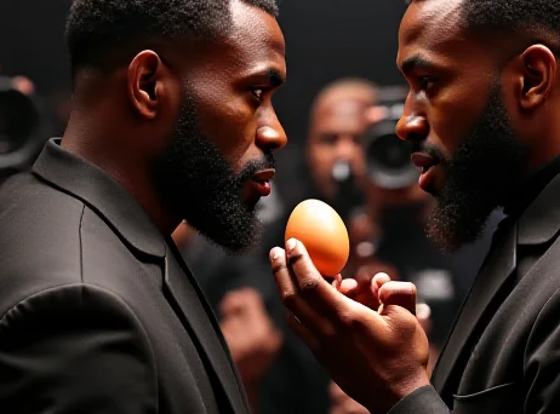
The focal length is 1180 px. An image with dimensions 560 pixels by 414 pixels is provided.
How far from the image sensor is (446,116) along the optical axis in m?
1.55

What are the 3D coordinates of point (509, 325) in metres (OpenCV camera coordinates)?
(0.28, 0.14, 1.40)

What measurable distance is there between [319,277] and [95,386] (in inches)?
12.7

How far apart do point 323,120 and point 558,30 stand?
7.62 ft

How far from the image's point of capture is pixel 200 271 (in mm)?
3547

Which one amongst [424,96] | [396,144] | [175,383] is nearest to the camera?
[175,383]

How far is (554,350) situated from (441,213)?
1.32 feet

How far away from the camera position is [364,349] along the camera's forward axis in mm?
1382

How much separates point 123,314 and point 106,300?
22mm

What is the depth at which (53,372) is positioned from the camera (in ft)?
3.86

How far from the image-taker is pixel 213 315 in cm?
155

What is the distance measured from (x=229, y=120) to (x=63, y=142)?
0.67 feet

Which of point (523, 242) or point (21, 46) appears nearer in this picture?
point (523, 242)

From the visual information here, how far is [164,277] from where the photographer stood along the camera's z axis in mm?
1409

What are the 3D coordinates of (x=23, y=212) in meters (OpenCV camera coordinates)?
(-0.29, 0.01, 1.37)

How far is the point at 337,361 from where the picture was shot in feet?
4.59

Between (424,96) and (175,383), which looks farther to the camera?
(424,96)

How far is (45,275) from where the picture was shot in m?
1.23

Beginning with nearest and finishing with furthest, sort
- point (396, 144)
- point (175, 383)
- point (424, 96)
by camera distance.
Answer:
point (175, 383) → point (424, 96) → point (396, 144)

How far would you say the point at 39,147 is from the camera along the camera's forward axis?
319 cm

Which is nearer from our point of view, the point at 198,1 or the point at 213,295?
the point at 198,1

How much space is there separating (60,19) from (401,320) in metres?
2.64

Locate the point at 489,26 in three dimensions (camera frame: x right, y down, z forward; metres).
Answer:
(0.27, -0.23, 1.50)
